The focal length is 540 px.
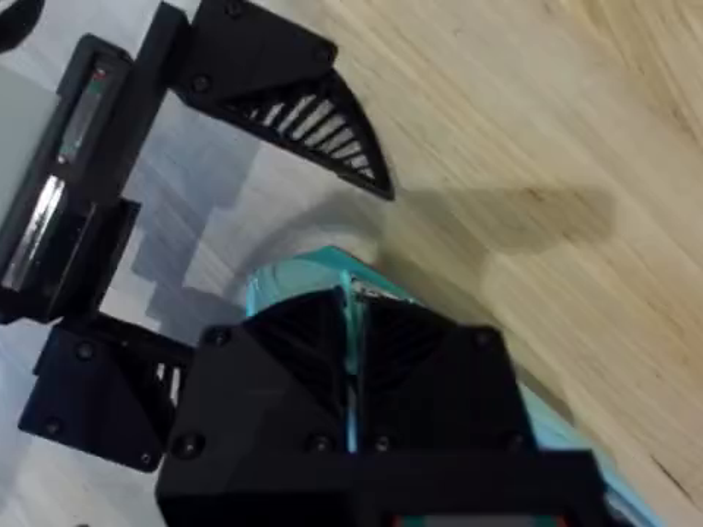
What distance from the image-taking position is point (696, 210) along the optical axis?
0.29 m

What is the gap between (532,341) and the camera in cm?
30.2

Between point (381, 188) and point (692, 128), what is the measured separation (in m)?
0.19

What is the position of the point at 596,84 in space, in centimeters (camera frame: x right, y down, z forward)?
(13.5, -9.9, 29.4)

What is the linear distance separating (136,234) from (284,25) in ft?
0.56

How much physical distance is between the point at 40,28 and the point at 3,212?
7.79 inches

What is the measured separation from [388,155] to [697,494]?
0.26 meters

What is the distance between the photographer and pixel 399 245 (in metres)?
0.30

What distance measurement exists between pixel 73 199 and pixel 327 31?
185 millimetres

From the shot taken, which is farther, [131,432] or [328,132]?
[328,132]

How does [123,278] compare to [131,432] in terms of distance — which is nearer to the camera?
[131,432]

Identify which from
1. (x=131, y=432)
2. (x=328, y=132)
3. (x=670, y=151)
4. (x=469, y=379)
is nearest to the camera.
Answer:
(x=469, y=379)

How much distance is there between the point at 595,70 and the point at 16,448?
0.40 meters

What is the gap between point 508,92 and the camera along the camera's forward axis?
29.7cm

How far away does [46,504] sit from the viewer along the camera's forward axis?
1.056 feet

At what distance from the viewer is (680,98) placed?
29.3 cm

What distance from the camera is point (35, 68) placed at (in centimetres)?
31.0

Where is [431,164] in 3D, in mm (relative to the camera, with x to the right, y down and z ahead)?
(45, -56, 301)

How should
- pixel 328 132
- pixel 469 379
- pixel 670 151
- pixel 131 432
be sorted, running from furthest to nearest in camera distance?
pixel 670 151
pixel 328 132
pixel 131 432
pixel 469 379

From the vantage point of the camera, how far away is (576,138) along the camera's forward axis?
11.66 inches

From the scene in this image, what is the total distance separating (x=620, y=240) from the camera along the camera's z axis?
0.976 feet

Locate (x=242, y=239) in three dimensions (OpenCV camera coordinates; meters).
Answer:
(-0.063, -0.014, 0.308)
